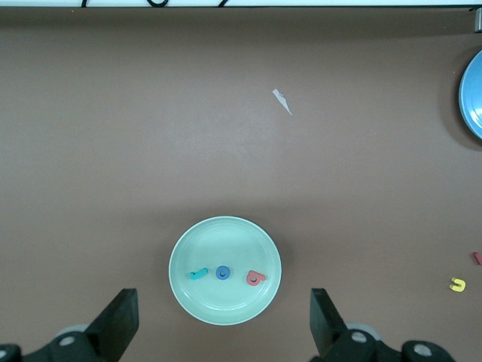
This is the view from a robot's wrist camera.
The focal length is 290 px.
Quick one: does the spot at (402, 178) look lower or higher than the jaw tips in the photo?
higher
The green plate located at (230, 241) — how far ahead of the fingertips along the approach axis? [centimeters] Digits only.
36.1
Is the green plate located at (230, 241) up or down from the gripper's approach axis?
down
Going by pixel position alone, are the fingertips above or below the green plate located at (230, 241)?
below
